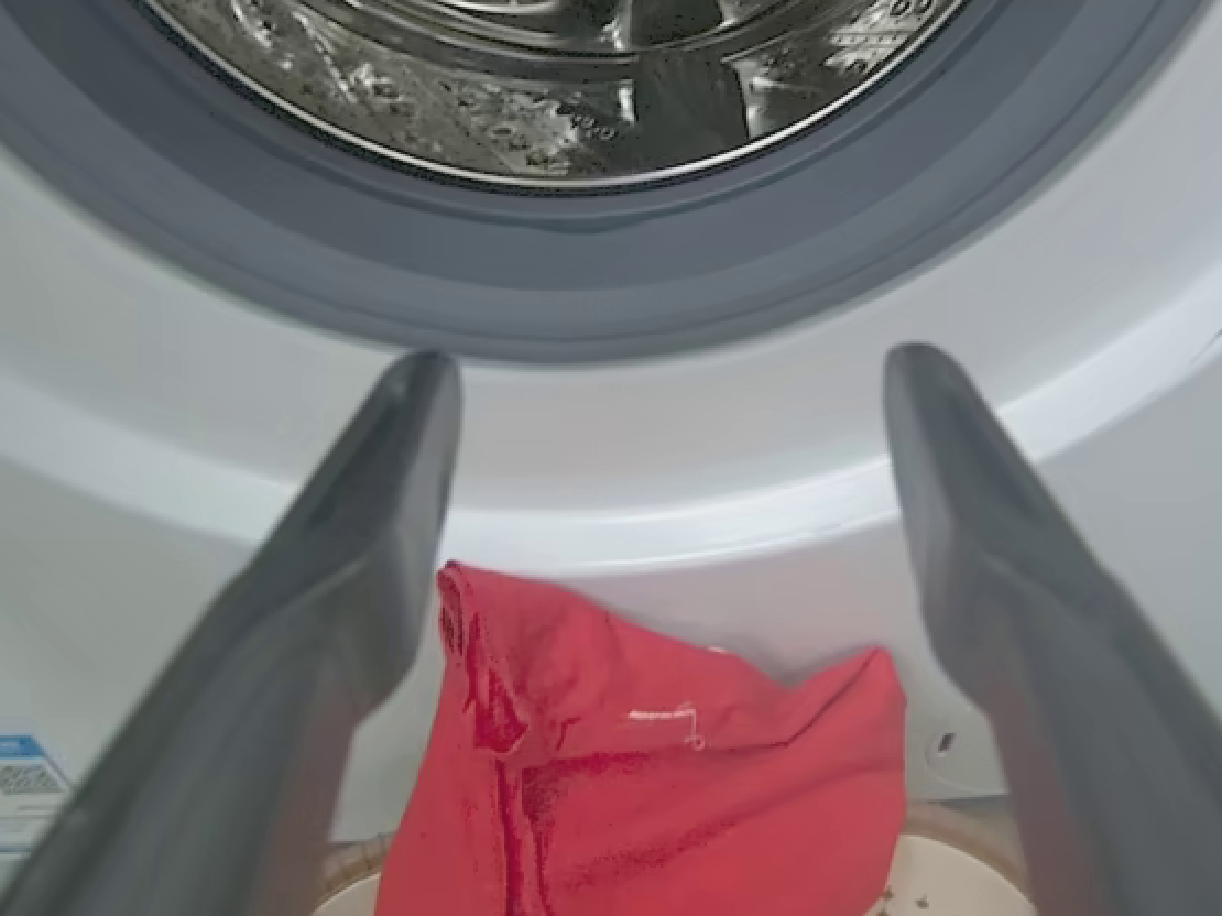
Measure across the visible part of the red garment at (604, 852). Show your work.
Actual size ≈ 17.2 cm
Opposite edges: (388, 852), (892, 852)
Size in the image = 892 - 388 = 504 px
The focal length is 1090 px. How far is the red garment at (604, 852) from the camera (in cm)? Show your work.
Distance from the camera = focal length · actual size / size in the image = 1090 · 17.2 / 504 = 37.2 cm
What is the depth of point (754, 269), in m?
0.322
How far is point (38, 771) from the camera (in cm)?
44.2
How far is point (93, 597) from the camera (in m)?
0.367
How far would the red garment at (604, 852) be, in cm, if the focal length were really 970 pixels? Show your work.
Distance from the camera = focal length · actual size / size in the image = 970 · 17.2 / 504 = 33.1 cm
